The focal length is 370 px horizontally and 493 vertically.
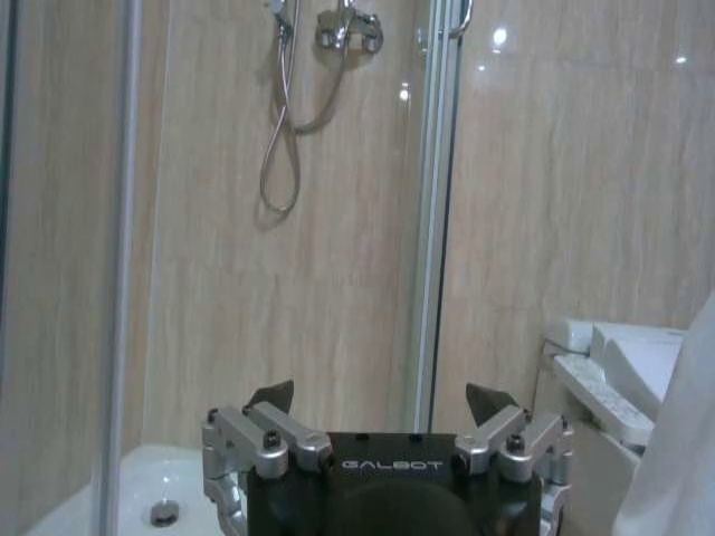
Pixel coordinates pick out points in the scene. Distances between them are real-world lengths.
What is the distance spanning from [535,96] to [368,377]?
2.775ft

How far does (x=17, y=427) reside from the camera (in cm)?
70.8

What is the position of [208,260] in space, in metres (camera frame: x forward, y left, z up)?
(1.113, 0.491, 0.025)

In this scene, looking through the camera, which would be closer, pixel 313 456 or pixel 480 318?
pixel 313 456

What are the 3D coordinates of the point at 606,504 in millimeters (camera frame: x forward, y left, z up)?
(751, -499, -365)

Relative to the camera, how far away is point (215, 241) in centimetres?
111.5

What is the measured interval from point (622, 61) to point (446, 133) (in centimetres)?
81.4

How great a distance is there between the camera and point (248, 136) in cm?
112.6

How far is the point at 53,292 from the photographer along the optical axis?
0.77 m

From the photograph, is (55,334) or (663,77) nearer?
(55,334)

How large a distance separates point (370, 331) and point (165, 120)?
81.2 cm

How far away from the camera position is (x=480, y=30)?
1139 millimetres

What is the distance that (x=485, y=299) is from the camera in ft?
3.68

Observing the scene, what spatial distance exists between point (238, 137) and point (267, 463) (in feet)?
3.67

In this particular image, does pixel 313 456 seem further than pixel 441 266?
No

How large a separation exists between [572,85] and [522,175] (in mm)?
270

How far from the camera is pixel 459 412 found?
110.9 centimetres

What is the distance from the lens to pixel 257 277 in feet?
3.66

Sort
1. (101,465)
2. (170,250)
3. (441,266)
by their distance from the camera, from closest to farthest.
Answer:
(101,465) < (441,266) < (170,250)

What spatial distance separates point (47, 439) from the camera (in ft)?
2.55

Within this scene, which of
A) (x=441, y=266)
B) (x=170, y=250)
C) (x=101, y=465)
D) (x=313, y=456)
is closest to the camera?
(x=313, y=456)

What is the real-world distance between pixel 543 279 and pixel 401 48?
702mm

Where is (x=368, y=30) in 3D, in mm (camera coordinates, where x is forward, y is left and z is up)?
(1097, -4, 550)
